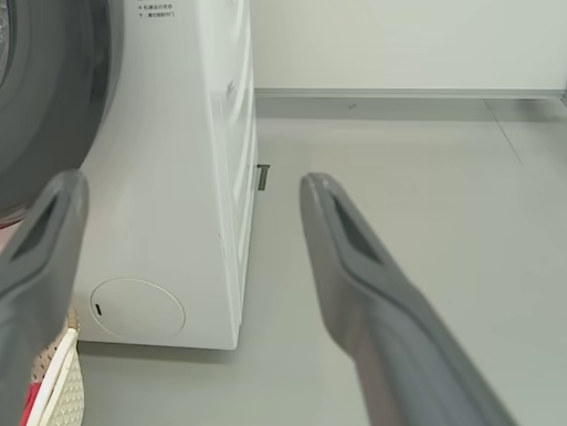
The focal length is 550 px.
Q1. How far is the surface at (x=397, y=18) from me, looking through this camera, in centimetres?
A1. 98.7 centimetres or so.

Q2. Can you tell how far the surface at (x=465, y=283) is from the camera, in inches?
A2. Depth: 30.7 inches.

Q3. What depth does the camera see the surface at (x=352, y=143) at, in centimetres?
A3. Maybe 108.0 centimetres.

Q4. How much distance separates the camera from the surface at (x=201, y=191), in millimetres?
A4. The depth is 495 millimetres.

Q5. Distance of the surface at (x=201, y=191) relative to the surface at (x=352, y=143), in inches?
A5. ~24.8 inches

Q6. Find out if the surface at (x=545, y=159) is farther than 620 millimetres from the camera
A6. Yep

